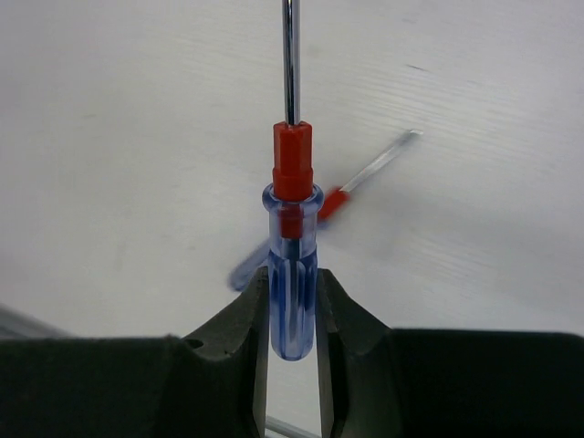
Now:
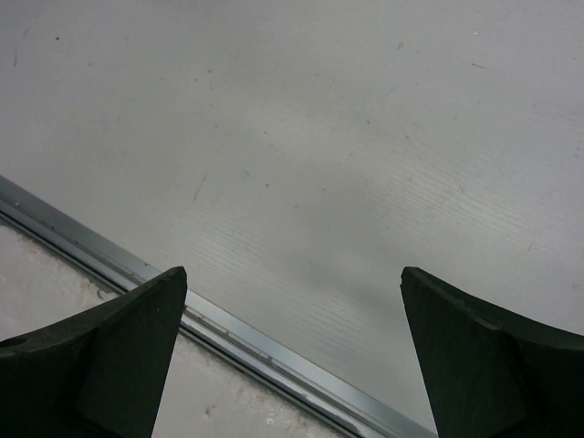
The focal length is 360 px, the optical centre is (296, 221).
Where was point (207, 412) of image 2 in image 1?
out of view
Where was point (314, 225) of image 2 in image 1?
hidden
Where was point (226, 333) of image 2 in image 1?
hidden
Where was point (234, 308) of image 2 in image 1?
hidden
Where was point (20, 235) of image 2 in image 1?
out of view
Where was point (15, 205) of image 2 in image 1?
out of view
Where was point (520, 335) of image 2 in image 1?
on the gripper
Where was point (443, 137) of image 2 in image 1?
[396, 167]
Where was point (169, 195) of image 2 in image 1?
[100, 262]
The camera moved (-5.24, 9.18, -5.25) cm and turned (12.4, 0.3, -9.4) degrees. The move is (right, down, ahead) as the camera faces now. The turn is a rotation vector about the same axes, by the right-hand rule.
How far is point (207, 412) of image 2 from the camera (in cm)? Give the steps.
Match in image 1: out of view, so can't triangulate
Depth by eye ≈ 30.4 cm
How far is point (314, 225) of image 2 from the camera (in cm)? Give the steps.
Match in image 1: hidden, so can't triangulate
Depth by eye ≈ 29.9 cm
